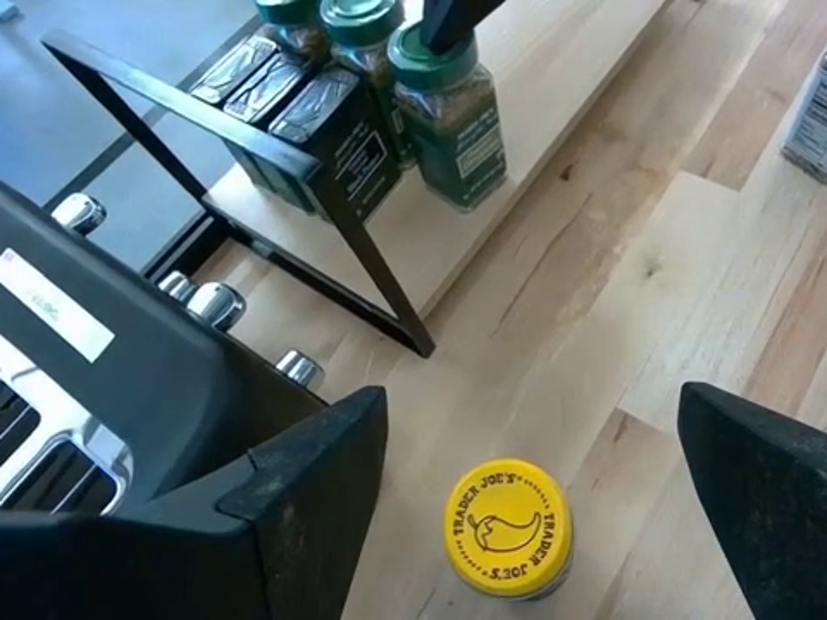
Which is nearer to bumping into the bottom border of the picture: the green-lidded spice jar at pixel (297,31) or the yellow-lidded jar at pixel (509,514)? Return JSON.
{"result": "the yellow-lidded jar"}

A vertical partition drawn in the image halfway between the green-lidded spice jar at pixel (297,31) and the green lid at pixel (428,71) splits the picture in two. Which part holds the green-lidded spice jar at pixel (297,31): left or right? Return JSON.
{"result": "left"}

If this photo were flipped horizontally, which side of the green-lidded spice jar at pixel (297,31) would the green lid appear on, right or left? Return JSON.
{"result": "left"}

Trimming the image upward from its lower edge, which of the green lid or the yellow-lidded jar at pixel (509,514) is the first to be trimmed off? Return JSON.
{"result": "the yellow-lidded jar"}

